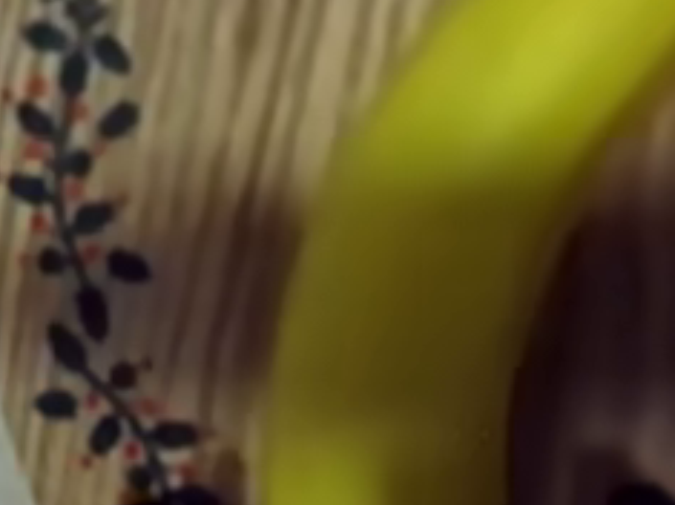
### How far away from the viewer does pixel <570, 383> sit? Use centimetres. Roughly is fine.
approx. 18 cm

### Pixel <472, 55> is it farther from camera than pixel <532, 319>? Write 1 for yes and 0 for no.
0

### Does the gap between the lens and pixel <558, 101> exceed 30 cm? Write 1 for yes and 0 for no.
0

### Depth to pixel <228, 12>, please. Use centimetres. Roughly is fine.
approx. 19 cm

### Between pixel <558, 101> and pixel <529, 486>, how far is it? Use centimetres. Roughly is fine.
approx. 7 cm

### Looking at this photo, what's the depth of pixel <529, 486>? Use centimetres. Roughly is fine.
approx. 18 cm

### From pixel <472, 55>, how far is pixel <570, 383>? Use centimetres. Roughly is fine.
approx. 6 cm

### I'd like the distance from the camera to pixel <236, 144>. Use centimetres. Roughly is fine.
approx. 19 cm

